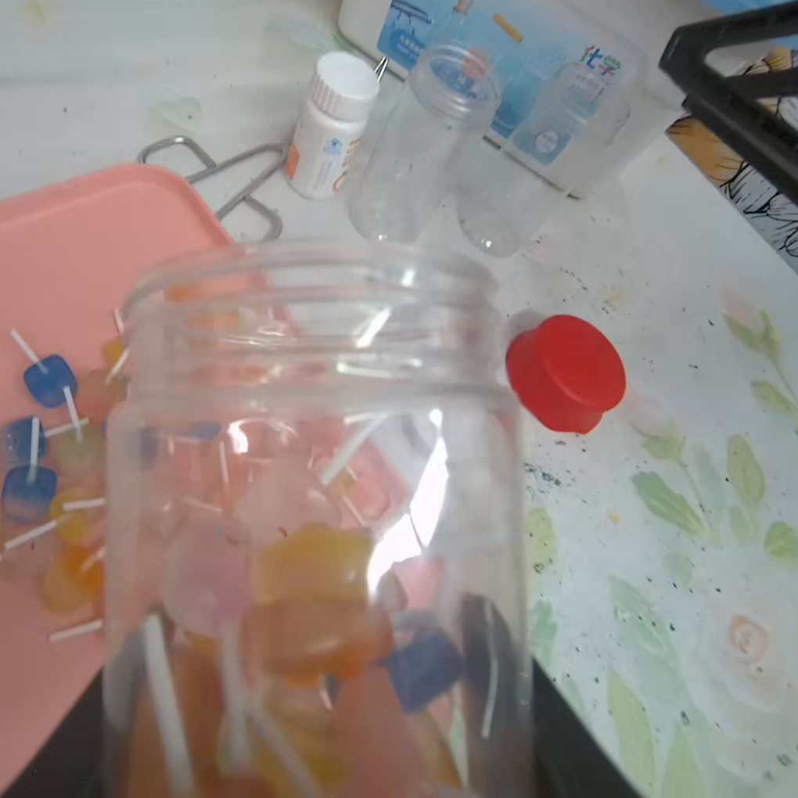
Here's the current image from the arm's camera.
- In standard pixel coordinates, does the small white bottle at (x=346, y=84) have a smaller x-coordinate than the red lid?
A: yes
B: no
- A
- Quick one: tapping the red lid to move it nearer the small white bottle at (x=346, y=84). left or right side, as seen in the image?
A: left
B: right
- B
